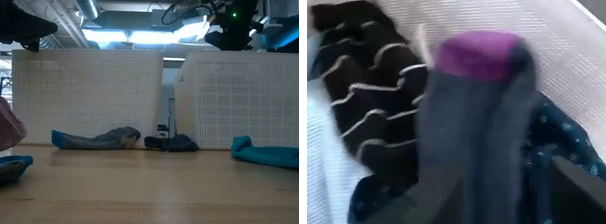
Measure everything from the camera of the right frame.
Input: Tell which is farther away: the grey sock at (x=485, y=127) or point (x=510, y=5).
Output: point (x=510, y=5)
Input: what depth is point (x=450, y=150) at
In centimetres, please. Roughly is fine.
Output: 14 centimetres.
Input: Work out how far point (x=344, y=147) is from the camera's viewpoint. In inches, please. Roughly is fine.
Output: The camera is 7 inches from point (x=344, y=147).
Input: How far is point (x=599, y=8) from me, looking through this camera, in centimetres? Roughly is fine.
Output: It's 200 centimetres away.
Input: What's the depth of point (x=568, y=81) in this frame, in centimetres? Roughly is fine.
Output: About 26 centimetres from the camera.
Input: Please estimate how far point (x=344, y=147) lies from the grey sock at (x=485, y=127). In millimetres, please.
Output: Close to 80 millimetres.
